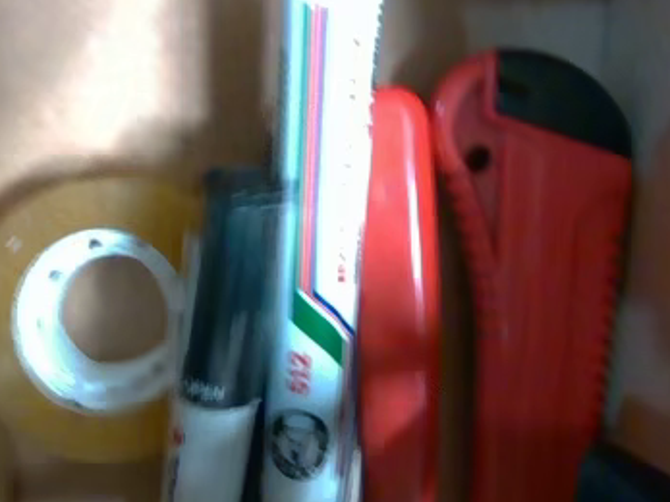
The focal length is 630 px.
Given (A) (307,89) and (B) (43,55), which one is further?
(B) (43,55)

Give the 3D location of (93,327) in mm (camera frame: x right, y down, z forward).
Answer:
(-52, 16, 130)

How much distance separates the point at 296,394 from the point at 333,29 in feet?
0.190

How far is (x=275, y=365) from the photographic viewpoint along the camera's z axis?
10.3 cm

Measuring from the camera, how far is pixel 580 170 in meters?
0.123

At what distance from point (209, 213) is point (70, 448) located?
0.217ft

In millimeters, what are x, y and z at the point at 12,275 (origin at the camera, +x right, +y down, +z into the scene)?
(-65, 5, 121)

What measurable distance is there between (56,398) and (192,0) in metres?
0.086

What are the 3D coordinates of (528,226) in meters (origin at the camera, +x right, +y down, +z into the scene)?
(0.036, -0.005, 0.124)

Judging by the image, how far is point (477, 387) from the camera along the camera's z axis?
5.27 inches

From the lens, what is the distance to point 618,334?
13.2cm

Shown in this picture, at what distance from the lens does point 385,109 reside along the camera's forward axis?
0.362 feet

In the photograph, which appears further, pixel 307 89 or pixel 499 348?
pixel 499 348

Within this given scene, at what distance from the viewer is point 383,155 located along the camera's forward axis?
0.111 metres

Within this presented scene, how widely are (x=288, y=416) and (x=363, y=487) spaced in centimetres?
2.9

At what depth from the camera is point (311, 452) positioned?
106 millimetres

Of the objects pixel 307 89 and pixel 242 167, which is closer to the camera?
pixel 307 89

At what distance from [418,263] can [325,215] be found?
0.024m

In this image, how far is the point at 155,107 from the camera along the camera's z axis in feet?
0.410

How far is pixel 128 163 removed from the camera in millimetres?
126

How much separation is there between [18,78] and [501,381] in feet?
0.379
